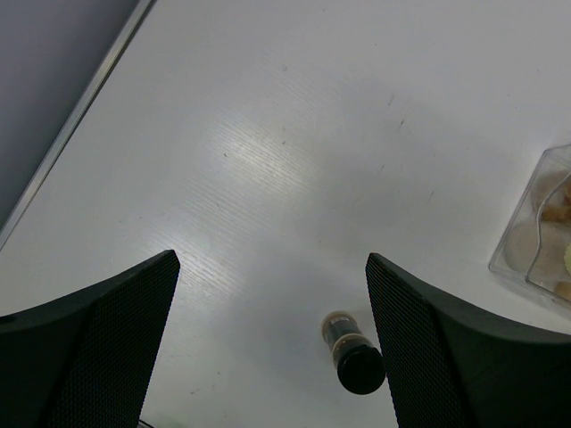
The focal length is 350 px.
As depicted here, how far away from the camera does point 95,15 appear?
1.209 feet

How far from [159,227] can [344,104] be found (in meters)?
0.24

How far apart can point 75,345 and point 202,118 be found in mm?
328

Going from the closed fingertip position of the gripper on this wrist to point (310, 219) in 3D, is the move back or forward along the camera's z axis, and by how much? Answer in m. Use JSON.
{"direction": "forward", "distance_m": 0.232}

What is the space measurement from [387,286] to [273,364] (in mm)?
302

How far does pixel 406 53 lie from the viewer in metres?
0.38

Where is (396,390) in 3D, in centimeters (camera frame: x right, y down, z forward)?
(3.5, 5.5, 10.9)

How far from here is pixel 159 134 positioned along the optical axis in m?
0.37

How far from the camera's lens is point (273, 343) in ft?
1.25

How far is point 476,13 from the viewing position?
385 mm

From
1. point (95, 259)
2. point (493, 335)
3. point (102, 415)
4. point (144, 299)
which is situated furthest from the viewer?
point (95, 259)

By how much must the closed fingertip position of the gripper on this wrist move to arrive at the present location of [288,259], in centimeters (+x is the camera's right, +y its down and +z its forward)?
(1.1, 2.9, 23.1)

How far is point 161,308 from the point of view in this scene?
13.2 cm

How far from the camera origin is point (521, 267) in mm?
389

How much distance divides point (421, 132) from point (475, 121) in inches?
2.50

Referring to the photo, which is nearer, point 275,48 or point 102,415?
point 102,415

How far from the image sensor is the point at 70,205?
1.221 feet

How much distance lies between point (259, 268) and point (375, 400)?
197 millimetres

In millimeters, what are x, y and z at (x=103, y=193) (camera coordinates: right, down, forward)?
(-194, -25, 373)

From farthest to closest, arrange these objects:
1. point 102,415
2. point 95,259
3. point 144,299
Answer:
1. point 95,259
2. point 144,299
3. point 102,415

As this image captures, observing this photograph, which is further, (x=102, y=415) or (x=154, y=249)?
(x=154, y=249)

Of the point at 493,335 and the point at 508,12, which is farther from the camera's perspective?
the point at 508,12

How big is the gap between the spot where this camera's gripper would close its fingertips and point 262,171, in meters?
0.24

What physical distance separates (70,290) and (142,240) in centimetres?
9.5

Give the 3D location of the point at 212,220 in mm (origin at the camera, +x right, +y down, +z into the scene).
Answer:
(-77, 5, 377)

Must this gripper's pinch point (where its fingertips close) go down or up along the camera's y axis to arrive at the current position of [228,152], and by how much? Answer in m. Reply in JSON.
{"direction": "up", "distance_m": 0.087}

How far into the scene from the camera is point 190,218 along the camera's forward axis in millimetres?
376
